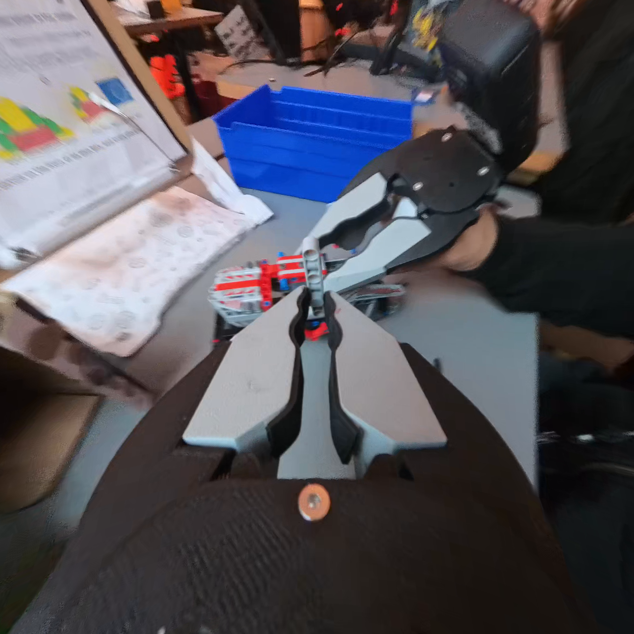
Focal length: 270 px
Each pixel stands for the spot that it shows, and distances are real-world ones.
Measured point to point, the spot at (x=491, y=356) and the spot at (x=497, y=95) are two hundred thirty-nine millimetres apart.
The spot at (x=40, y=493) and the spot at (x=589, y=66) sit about one thousand four hundred twenty-five millimetres from each other.
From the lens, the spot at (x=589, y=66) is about seven hundred seventy millimetres away.
